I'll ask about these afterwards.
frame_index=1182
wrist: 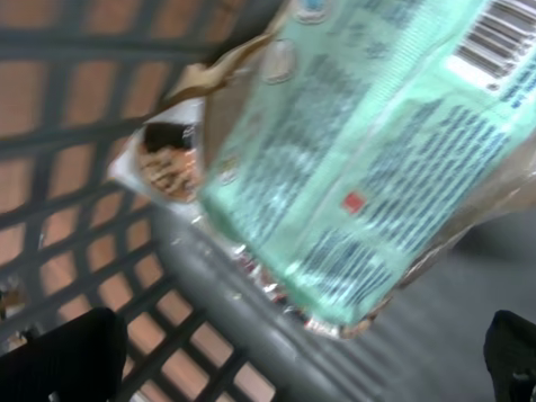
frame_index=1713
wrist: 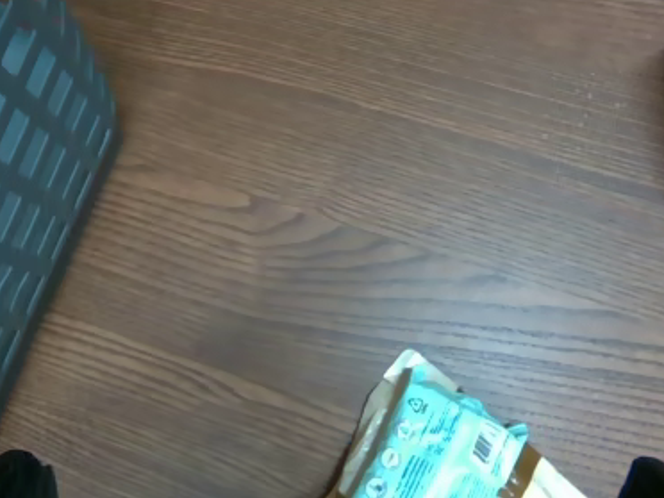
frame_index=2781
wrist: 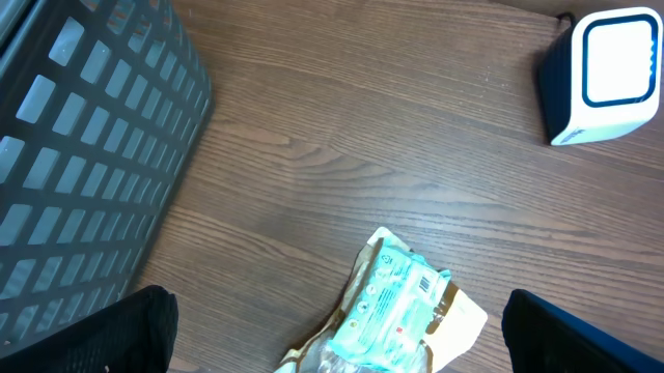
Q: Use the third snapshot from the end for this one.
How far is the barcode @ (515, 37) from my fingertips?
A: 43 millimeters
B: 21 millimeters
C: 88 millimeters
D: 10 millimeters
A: C
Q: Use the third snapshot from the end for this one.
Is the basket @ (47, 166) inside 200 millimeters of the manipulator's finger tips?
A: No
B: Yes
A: B
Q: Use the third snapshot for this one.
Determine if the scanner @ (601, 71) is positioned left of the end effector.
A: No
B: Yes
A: A
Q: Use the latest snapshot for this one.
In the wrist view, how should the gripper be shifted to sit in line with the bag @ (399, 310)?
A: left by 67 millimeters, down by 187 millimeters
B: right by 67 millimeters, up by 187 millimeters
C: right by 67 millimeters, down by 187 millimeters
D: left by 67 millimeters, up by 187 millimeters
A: C
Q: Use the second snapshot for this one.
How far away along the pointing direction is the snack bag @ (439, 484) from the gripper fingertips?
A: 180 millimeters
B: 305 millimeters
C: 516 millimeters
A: A
